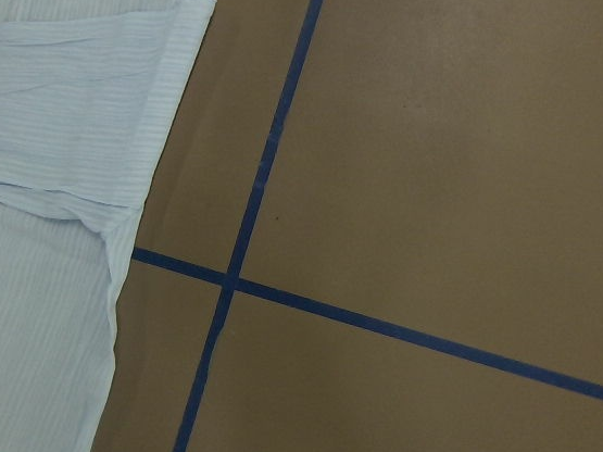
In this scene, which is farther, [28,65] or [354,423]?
[28,65]

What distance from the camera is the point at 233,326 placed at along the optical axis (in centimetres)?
38.2

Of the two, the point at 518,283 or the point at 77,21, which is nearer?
the point at 518,283

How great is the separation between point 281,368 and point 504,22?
0.313 metres

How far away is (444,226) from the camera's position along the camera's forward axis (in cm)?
37.9

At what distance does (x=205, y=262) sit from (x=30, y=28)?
23.9cm

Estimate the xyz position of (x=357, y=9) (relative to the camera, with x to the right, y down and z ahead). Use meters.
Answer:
(0.044, -0.170, 0.392)

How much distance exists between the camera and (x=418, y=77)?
386 mm

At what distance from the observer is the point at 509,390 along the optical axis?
0.371 metres

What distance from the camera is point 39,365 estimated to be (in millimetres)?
385

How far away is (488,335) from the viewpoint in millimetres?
374

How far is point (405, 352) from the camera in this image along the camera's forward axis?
375 millimetres

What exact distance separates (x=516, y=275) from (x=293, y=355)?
0.175m

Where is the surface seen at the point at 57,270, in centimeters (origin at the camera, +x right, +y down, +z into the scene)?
(-19.1, 3.4, 38.8)

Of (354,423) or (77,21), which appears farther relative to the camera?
(77,21)

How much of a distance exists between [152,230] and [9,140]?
0.451ft

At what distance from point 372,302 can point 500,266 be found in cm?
9.8

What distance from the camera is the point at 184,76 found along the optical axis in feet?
1.251

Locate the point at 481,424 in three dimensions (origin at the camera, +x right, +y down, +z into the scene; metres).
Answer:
(0.131, 0.144, 0.370)

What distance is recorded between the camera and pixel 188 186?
1.278ft

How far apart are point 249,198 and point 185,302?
9.4cm
